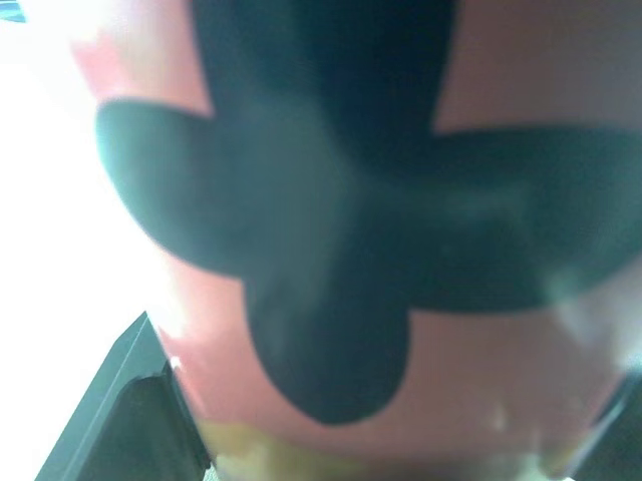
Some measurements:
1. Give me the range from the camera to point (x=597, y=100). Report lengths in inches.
Approximately 2.1 inches.
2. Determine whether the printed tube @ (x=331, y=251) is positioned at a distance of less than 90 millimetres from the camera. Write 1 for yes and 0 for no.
1
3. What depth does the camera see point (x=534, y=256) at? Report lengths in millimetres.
Approximately 62 millimetres.
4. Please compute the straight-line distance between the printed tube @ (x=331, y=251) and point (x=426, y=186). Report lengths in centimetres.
Approximately 1.8 centimetres.
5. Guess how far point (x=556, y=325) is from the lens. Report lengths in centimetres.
Approximately 6.9 centimetres.
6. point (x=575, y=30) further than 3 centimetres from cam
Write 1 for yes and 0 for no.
1
